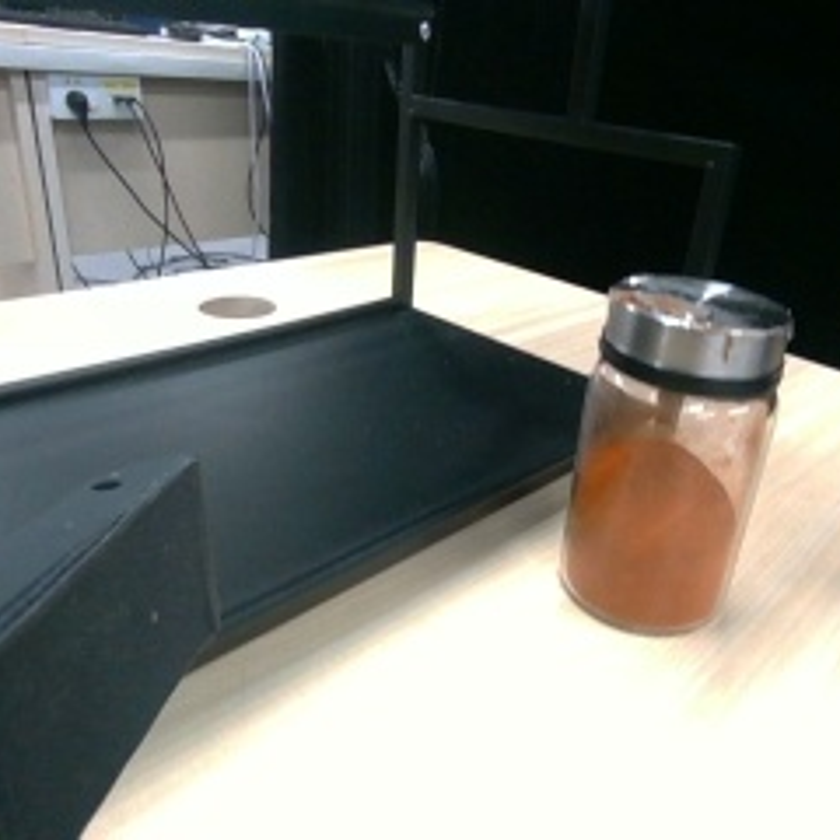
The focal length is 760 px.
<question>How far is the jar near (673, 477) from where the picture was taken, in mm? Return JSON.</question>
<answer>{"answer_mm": 225}</answer>
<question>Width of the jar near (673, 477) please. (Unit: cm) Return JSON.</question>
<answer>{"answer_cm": 5.7}</answer>
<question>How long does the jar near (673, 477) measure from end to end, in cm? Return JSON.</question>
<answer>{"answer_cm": 11.4}</answer>
